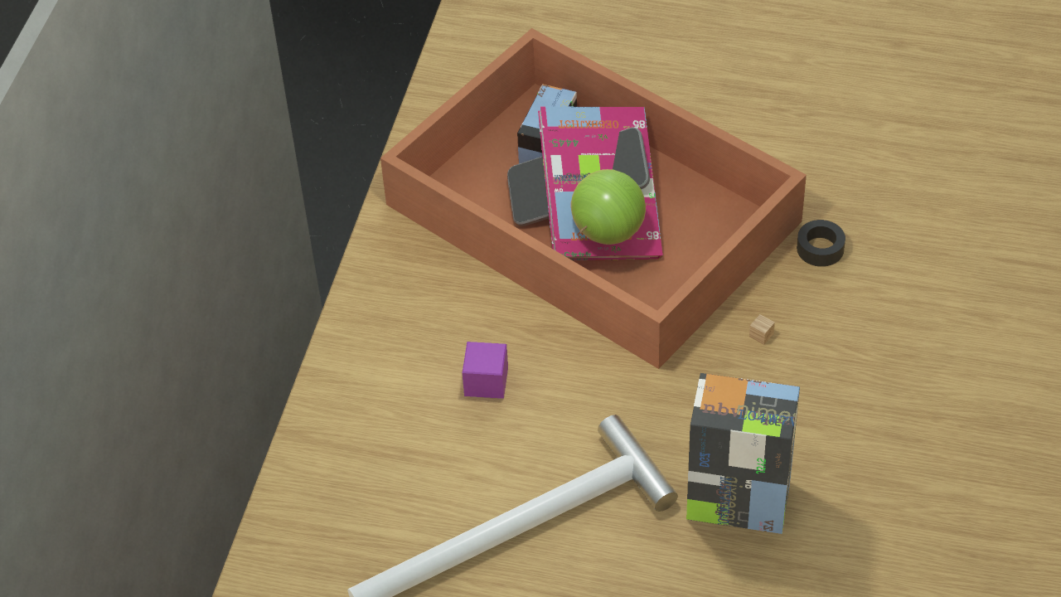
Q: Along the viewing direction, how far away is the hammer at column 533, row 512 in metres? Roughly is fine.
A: Close to 2.0 meters.
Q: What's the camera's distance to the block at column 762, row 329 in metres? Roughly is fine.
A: The depth is 2.2 meters.
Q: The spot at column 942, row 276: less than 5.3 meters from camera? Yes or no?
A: Yes
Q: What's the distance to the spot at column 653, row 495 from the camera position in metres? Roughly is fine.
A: 2.1 meters.
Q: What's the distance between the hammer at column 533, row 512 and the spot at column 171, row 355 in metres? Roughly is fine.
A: Estimated: 0.8 meters.
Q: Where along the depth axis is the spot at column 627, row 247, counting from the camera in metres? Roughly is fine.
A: 2.3 meters from the camera.
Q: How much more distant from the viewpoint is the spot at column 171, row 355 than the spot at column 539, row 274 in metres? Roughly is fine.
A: 0.5 meters, approximately.
